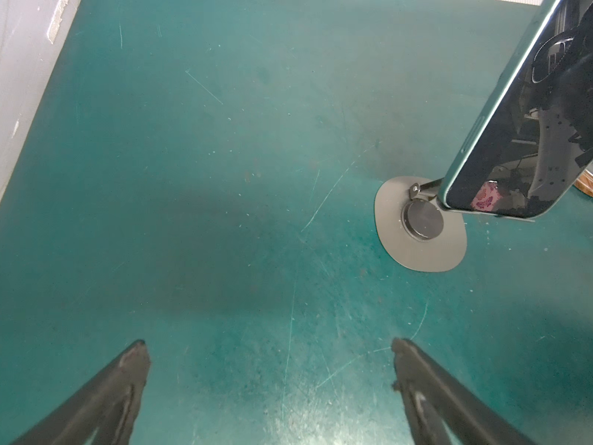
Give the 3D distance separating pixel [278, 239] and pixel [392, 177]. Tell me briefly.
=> 12.3 centimeters or so.
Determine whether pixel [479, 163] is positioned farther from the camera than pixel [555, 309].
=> No.
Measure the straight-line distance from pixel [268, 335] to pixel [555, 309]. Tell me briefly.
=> 24.0 centimeters or so.
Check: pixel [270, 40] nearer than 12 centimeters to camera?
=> No.
